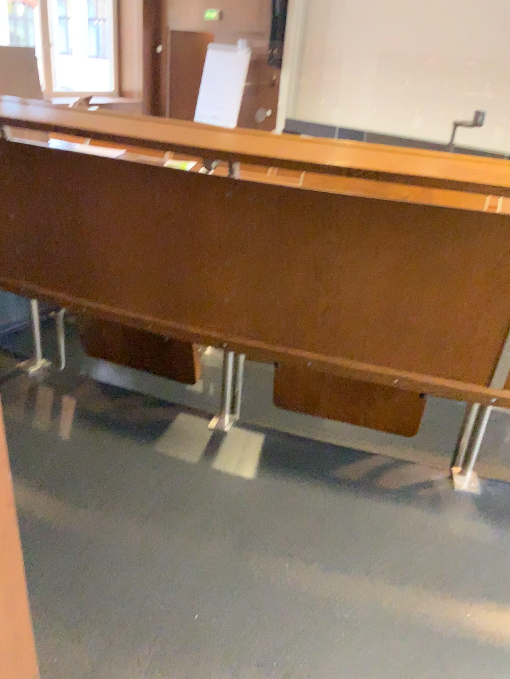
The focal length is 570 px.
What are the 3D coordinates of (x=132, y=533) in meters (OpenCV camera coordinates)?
(-0.26, 0.43, 1.22)

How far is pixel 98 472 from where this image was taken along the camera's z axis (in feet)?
4.58

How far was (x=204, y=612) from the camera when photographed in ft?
3.40

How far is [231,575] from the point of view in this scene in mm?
1123

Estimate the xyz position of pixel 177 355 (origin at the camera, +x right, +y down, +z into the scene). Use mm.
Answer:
(-219, 67, 1635)

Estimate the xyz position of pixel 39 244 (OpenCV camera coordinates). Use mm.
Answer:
(-574, -237, 1521)

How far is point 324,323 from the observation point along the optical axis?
1.34m

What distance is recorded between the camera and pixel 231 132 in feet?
3.73

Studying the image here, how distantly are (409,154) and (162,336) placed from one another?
0.81 metres

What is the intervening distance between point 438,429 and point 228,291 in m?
1.12

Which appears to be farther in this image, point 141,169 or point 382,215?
point 141,169

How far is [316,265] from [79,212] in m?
0.61

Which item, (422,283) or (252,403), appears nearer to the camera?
(422,283)

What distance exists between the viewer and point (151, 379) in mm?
2076

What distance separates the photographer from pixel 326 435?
1.79 meters

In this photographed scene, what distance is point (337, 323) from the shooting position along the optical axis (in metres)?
1.33

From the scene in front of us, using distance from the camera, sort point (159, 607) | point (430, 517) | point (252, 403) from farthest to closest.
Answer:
point (252, 403)
point (430, 517)
point (159, 607)

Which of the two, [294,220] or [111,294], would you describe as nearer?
[294,220]

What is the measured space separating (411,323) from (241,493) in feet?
1.87

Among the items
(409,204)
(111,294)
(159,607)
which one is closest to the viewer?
(159,607)

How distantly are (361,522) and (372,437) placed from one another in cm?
56

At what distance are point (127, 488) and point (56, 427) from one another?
32cm

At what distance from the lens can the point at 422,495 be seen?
1.42m
